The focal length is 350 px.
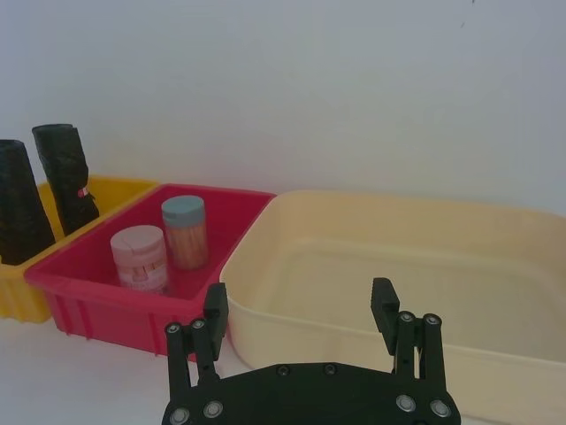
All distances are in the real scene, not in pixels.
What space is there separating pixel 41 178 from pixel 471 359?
72.5 centimetres

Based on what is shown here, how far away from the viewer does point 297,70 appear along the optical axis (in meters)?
0.46

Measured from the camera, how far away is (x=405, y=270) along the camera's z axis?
43.5 centimetres

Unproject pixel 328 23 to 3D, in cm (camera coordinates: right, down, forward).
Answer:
(5.6, -23.3, 42.9)

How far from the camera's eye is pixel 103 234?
0.39m

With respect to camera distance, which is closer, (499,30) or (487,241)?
(499,30)

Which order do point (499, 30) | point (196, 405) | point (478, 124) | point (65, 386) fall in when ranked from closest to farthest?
point (196, 405) < point (65, 386) < point (499, 30) < point (478, 124)

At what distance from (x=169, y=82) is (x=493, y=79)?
1.414 feet

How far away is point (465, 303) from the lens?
37.8cm

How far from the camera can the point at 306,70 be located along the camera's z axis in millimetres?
458

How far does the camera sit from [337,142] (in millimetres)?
487

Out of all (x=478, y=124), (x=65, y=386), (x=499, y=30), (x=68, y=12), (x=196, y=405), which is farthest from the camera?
(x=68, y=12)

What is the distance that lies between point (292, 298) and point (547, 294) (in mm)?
289

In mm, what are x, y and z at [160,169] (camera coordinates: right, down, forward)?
(-203, -70, 577)

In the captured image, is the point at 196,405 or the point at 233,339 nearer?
the point at 196,405

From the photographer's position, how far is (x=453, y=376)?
0.769 feet

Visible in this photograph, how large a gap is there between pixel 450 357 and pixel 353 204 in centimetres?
26.6

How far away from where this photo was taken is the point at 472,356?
8.65 inches

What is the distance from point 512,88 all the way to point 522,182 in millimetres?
122

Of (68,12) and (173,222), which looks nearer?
(173,222)

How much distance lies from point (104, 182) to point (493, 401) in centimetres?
54.0

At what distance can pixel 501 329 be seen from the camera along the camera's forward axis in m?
0.34

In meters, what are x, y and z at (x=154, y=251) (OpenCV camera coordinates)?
(-0.124, 0.038, 0.336)
